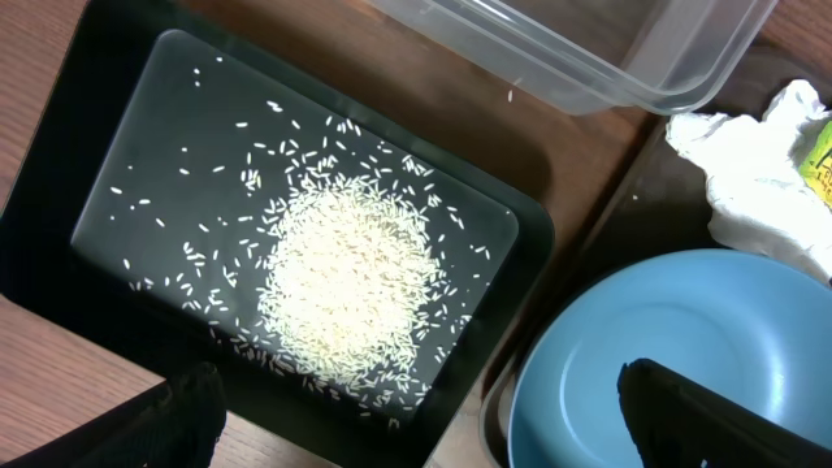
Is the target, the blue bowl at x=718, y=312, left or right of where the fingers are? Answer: Right
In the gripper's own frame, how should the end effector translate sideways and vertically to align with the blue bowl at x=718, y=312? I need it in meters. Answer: Right 0.185 meters and down 0.084 meters
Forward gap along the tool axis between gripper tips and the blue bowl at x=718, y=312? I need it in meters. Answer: Approx. 0.140 meters
